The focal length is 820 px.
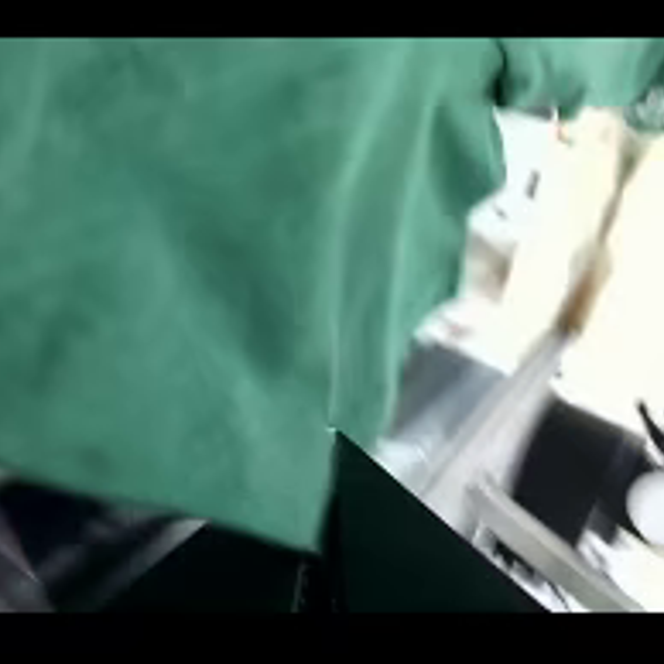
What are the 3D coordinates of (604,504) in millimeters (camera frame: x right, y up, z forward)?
(206, -131, 625)

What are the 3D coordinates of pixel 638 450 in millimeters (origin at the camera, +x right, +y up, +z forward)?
(235, -91, 633)

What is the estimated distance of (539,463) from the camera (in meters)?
0.643

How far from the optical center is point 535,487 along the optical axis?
64.4 cm

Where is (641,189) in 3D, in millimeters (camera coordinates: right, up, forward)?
(277, 127, 740)

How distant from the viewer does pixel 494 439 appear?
55.0 centimetres

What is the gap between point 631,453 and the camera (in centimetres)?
62.8

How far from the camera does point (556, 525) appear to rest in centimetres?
63.7

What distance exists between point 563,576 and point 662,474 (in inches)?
6.62

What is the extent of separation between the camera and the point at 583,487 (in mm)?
628

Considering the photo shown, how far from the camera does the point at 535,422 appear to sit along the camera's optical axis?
25.05 inches

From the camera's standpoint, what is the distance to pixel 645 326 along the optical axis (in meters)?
0.824

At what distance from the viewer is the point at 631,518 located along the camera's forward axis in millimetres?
622
